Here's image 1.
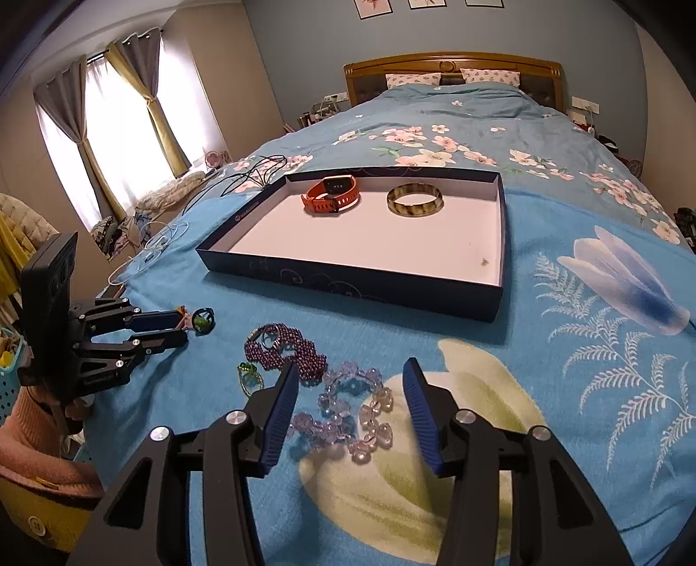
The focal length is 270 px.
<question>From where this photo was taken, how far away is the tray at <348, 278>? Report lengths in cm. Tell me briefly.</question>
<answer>Close to 18.5 centimeters.</answer>
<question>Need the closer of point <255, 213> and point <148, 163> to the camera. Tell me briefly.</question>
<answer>It looks like point <255, 213> is nearer.</answer>
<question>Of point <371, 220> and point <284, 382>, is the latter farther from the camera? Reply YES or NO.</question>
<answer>NO</answer>
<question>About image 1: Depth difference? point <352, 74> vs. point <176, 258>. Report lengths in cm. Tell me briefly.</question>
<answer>Point <352, 74> sits 137.7 centimeters further back.</answer>
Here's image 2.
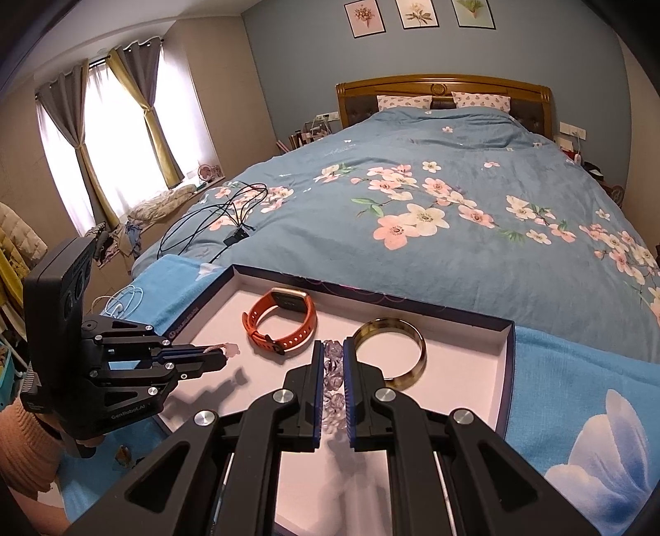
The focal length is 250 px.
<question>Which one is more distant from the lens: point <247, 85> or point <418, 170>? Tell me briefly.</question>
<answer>point <247, 85></answer>
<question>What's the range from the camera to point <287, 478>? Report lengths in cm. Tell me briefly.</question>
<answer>Close to 13.3 centimeters.</answer>
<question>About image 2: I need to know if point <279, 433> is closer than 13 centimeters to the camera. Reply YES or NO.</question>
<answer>YES</answer>
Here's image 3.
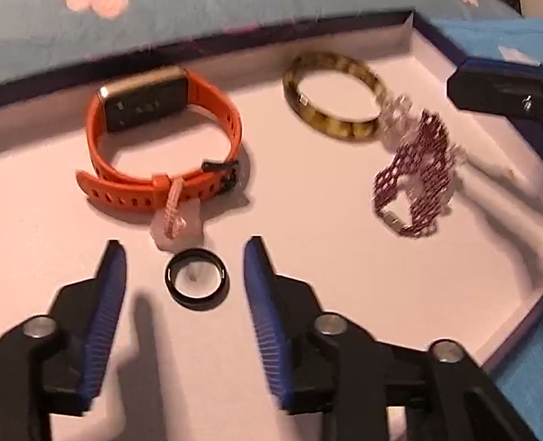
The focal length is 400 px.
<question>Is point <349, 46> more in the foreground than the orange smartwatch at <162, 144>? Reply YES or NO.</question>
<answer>NO</answer>
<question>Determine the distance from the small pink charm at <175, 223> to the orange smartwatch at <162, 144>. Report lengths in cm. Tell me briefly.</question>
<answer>~4.7 centimeters</answer>
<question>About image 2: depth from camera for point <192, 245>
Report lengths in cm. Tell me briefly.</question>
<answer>69.3 centimeters or so.</answer>
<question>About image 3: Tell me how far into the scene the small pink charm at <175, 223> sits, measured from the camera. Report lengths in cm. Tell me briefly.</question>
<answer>14.5 centimeters.</answer>
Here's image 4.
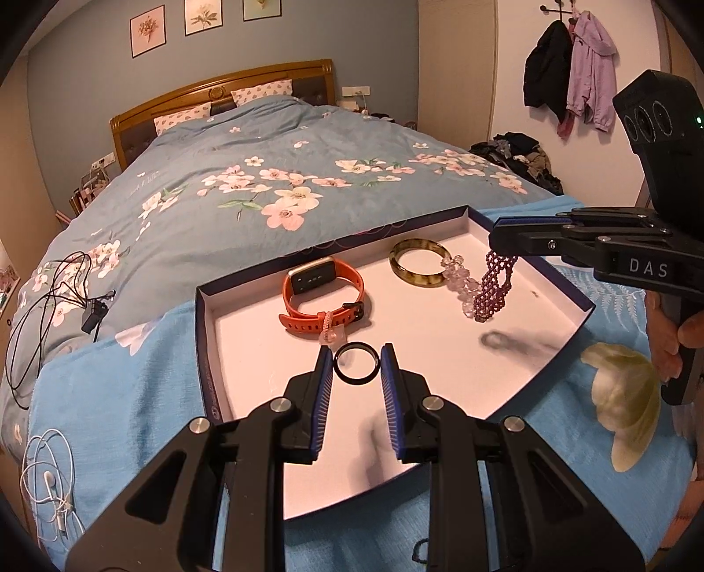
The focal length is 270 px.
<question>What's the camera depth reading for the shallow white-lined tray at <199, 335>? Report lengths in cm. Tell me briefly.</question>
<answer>That's 16.8 centimeters.</answer>
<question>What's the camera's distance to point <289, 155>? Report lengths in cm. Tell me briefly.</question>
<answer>Looks like 81.0 centimeters.</answer>
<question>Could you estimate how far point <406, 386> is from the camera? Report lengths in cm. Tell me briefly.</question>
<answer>Roughly 9.2 centimeters from the viewpoint.</answer>
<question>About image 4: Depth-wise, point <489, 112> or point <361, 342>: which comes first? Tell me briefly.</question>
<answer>Point <361, 342>, by the look of it.</answer>
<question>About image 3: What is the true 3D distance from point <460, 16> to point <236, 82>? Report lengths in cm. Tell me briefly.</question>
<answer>Looks like 51.7 centimeters.</answer>
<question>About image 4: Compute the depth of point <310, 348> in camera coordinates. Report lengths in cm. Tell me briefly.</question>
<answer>Close to 19.4 centimeters.</answer>
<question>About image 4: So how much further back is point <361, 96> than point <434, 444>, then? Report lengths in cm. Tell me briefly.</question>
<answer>It's 187.6 centimeters deeper.</answer>
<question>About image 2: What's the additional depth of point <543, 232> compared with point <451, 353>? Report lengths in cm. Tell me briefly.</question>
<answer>21.9 centimeters farther.</answer>
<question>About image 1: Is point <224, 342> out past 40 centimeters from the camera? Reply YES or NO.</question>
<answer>NO</answer>
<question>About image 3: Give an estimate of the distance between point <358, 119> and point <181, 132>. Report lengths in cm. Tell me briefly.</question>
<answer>9.5 centimeters or so.</answer>
